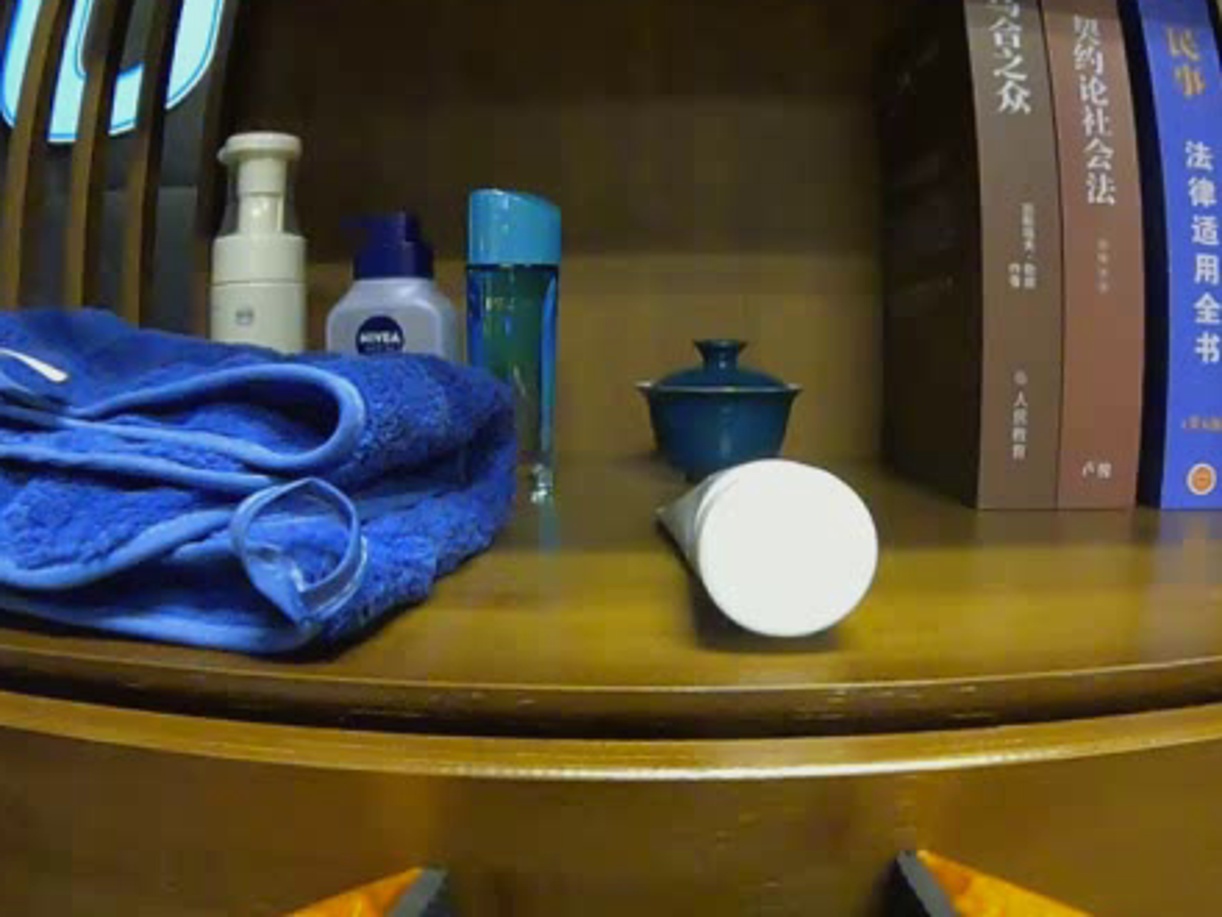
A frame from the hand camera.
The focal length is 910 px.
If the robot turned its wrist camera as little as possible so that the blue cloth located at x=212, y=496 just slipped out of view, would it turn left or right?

right

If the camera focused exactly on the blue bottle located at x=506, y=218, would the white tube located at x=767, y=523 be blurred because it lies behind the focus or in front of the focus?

in front of the focus

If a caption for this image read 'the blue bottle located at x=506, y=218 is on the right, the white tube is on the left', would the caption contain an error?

yes

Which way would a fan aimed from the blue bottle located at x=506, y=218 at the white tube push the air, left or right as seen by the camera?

right

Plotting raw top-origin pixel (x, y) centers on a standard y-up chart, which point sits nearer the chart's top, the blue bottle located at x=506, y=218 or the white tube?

the white tube

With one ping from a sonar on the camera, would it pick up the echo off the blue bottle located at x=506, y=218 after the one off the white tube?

yes

